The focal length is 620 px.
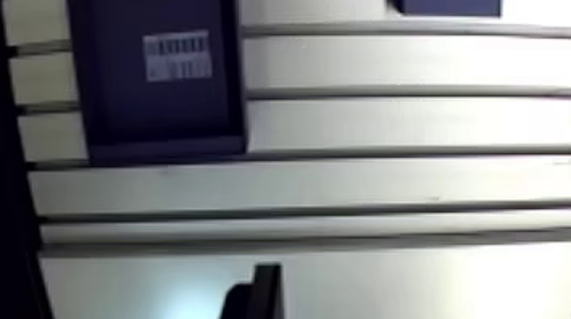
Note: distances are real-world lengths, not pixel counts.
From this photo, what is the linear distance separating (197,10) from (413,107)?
0.182 m

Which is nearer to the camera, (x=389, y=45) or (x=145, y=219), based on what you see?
(x=389, y=45)

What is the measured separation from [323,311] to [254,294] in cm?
40.3

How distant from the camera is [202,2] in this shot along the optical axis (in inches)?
17.70

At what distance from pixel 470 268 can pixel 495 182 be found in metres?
0.080

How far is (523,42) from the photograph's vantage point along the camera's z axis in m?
0.458

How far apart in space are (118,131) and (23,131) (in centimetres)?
9.0

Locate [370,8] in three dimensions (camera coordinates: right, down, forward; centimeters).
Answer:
(6.2, -11.4, 45.4)

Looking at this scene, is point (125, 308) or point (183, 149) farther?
point (125, 308)

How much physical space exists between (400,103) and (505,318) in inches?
8.97

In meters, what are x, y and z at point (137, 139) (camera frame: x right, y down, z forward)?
(-0.114, -0.016, 0.470)

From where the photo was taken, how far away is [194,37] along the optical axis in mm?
458

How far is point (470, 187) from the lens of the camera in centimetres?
50.0

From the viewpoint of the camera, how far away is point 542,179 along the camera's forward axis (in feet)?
1.628

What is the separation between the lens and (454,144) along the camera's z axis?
0.487m

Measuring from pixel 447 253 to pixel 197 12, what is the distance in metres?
0.286

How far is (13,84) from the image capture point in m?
0.479

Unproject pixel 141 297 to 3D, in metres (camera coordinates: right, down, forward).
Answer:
(-0.128, 0.120, 0.528)

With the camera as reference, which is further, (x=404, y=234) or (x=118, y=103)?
(x=404, y=234)

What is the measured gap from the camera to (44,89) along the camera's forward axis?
48.0cm

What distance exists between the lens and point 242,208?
510 mm
